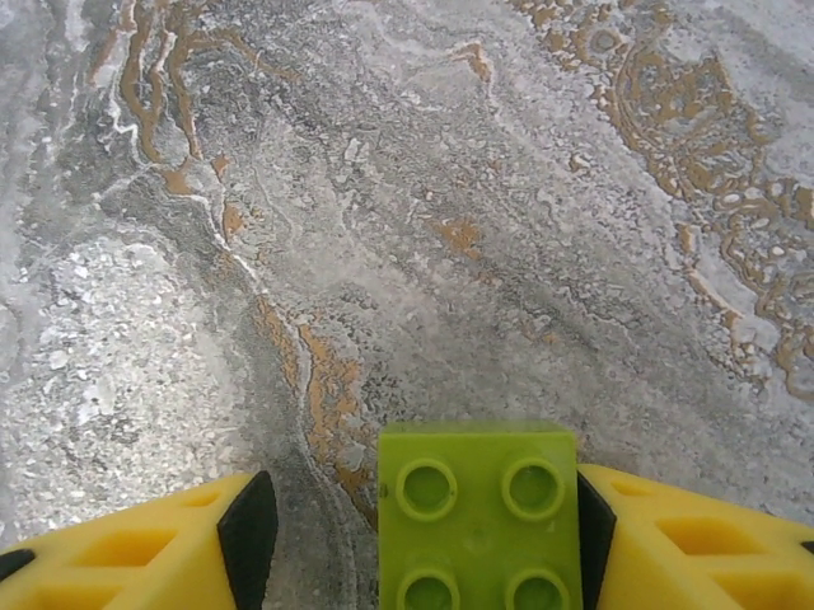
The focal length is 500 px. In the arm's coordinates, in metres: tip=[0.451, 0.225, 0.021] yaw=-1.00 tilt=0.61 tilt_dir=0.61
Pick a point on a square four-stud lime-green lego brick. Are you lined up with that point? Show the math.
Square four-stud lime-green lego brick: pixel (478, 520)
Spot straight below the gripper: (414, 493)
Gap right in the image ≈ 0.011 m
Gap up in the image ≈ -0.001 m
Image right, in the arm's axes = (cos(yaw), sin(yaw)) = (cos(-1.00), sin(-1.00)) = (0.540, -0.841)
Image up, in the arm's axes = (-sin(yaw), cos(yaw)) = (0.841, 0.540)
Move = gap right × image right + gap up × image up = 0.011 × (0.540, -0.841) + (-0.001) × (0.841, 0.540) = (0.005, -0.010) m
New position = tip + move = (0.451, 0.225) + (0.005, -0.010) = (0.456, 0.215) m
Distance to move = √(0.005² + (-0.010)²) = 0.011 m
Lined up (within 0.02 m)? 0.011 < 0.02, so yes
